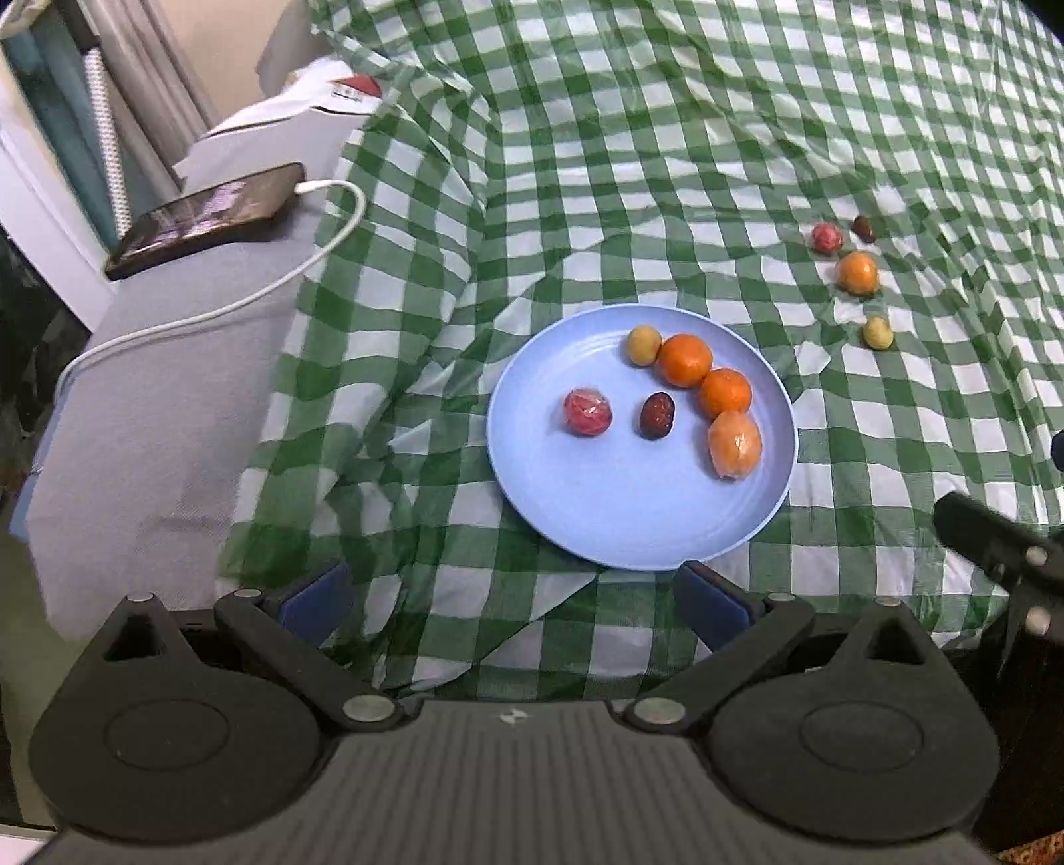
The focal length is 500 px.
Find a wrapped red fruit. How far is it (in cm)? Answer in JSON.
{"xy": [587, 411], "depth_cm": 30.5}
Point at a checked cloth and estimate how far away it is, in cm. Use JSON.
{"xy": [665, 166], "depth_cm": 47.2}
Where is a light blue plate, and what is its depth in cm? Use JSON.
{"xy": [586, 519], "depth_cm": 29.2}
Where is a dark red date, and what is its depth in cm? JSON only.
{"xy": [658, 415], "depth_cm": 30.6}
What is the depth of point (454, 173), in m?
0.415
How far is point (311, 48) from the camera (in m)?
0.456
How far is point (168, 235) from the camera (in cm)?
25.5
